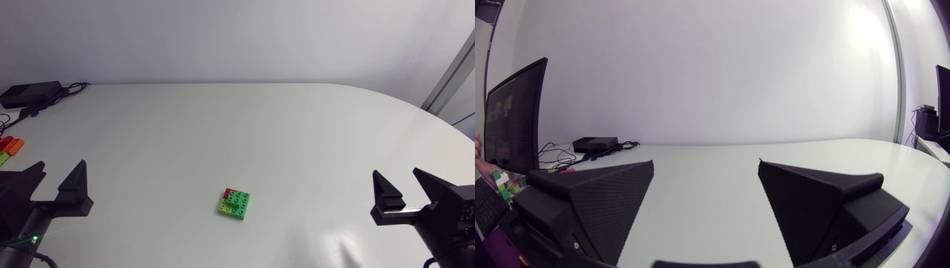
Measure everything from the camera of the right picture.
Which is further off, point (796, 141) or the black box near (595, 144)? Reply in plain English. Point (796, 141), by depth.
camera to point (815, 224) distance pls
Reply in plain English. I'd estimate 4.5 cm.
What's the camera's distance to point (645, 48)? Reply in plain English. Approximately 73.2 cm.
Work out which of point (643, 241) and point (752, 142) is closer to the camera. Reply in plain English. Closer: point (643, 241)
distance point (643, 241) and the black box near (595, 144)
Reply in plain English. My estimate is 59.6 cm.
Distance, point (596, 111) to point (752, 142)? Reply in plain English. Straight line: 84.7 cm.
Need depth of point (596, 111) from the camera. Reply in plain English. About 81.1 cm from the camera.
